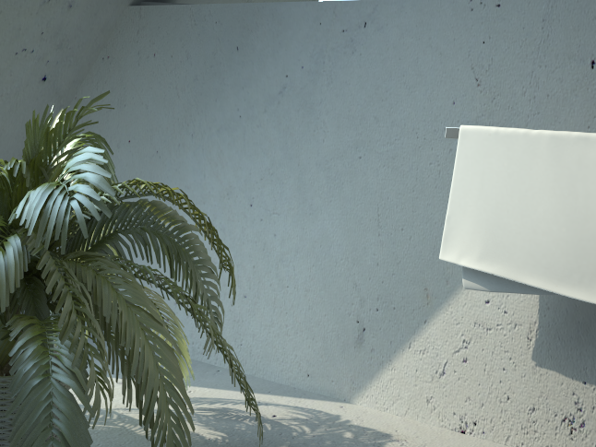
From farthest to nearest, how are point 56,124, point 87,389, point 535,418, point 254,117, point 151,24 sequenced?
point 151,24, point 254,117, point 535,418, point 56,124, point 87,389

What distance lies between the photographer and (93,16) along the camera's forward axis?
2.79 m

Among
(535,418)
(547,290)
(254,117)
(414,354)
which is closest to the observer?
(547,290)

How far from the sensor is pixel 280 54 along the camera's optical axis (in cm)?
259

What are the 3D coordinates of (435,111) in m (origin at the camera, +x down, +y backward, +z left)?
(-0.32, -2.36, -0.39)

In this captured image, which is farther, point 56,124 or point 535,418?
point 535,418

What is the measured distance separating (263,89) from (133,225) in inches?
35.4

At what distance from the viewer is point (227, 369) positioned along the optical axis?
9.15 feet

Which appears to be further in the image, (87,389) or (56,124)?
(56,124)

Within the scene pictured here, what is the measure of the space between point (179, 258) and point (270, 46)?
960 mm

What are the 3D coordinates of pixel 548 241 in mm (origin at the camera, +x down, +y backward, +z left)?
(43, -2035, -602)

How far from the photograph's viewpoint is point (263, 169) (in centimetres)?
266

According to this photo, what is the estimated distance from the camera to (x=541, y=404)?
2287mm

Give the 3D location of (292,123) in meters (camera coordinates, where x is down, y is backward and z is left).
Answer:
(-0.32, -2.59, 0.02)

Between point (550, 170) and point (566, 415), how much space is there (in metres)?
0.69

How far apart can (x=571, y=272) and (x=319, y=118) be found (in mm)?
900

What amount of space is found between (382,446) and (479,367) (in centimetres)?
36

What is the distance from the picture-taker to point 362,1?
96.1 inches

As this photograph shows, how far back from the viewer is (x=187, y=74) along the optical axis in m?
2.78

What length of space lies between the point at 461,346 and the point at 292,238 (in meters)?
0.61

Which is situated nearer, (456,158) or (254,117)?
(456,158)

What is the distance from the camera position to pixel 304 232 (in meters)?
2.60

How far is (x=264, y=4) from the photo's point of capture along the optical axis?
2.61 m
